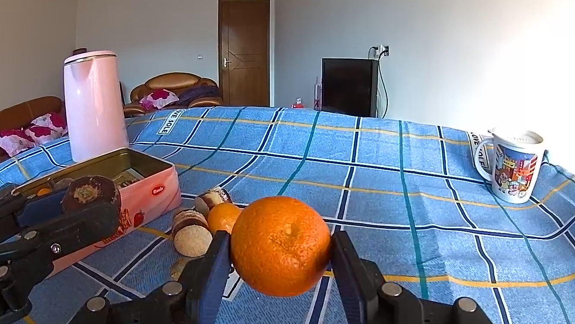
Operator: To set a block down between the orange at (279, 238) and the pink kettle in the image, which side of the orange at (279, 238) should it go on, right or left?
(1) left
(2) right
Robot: (1) left
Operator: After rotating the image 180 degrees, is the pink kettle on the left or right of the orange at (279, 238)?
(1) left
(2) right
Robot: (2) right
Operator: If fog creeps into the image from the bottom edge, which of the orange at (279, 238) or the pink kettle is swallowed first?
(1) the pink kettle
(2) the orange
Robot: (2) the orange
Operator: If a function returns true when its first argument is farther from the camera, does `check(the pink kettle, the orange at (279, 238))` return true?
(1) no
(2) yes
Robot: (2) yes
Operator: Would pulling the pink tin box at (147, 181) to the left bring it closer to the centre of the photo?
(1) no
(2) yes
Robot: (1) no
